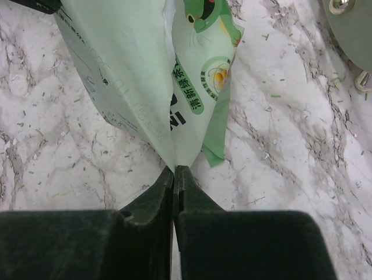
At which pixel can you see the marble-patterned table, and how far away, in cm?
[291, 146], 27.2 cm

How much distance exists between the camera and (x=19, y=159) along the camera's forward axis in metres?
0.298

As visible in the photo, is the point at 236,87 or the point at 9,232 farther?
the point at 236,87

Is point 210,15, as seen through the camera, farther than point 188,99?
Yes

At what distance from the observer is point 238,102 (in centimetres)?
28.9

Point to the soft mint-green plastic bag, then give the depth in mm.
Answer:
(116, 65), 126 mm

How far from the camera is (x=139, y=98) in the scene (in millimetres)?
134

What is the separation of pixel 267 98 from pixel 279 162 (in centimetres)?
8.0

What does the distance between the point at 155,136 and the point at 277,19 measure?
27.6cm

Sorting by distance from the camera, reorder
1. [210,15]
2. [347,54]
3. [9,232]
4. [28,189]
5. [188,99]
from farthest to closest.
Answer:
[28,189]
[347,54]
[210,15]
[188,99]
[9,232]

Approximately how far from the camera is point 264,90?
0.290 m

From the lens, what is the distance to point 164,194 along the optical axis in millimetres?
95

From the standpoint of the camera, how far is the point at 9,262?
3.0 centimetres

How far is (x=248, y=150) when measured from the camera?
27.5 cm

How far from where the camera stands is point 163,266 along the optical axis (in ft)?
0.234

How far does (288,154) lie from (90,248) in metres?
0.274

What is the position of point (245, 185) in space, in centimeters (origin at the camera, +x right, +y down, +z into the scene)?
(6.9, 5.2, 26.7)

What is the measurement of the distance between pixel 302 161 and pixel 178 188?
0.708 ft

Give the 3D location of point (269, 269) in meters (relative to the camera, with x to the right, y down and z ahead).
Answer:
(0.011, 0.017, 0.029)
